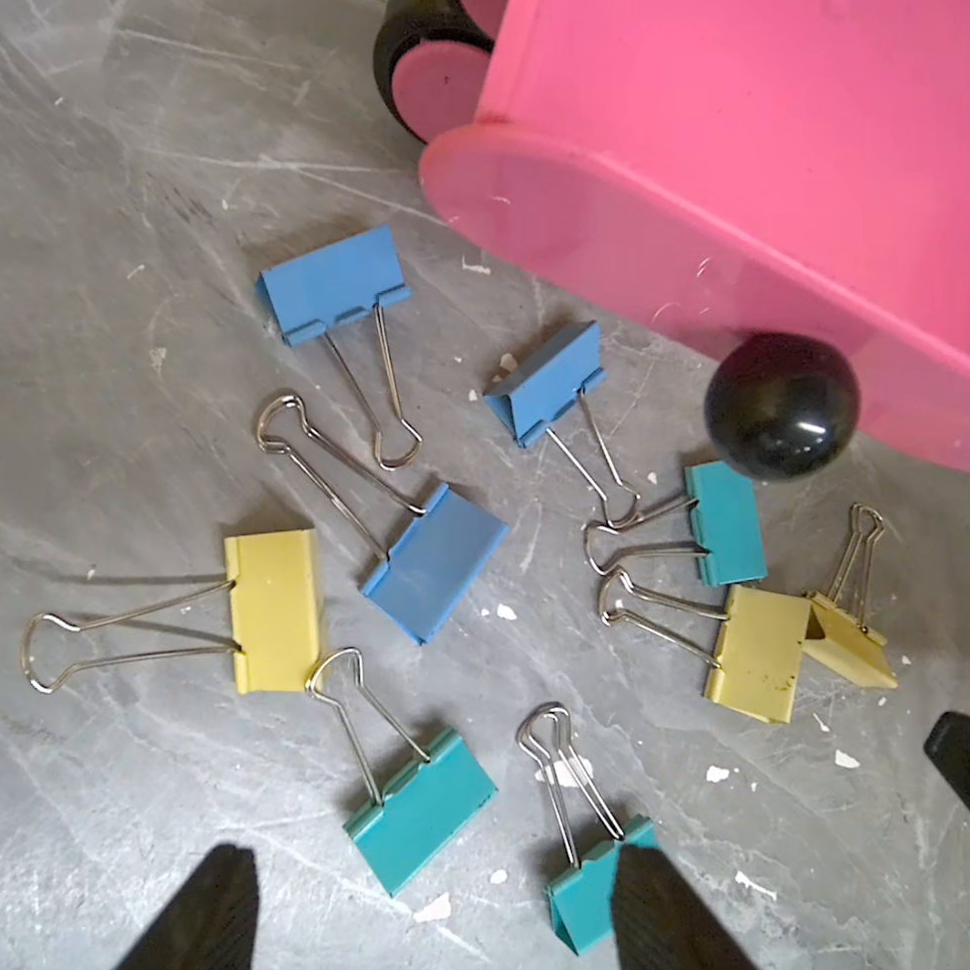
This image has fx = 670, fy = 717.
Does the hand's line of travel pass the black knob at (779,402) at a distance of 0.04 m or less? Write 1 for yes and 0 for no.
0
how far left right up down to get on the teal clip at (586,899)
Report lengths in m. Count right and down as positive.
(+0.063, +0.155)
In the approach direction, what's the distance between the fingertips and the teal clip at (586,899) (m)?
0.104
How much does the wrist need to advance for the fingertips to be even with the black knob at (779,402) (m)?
0.067
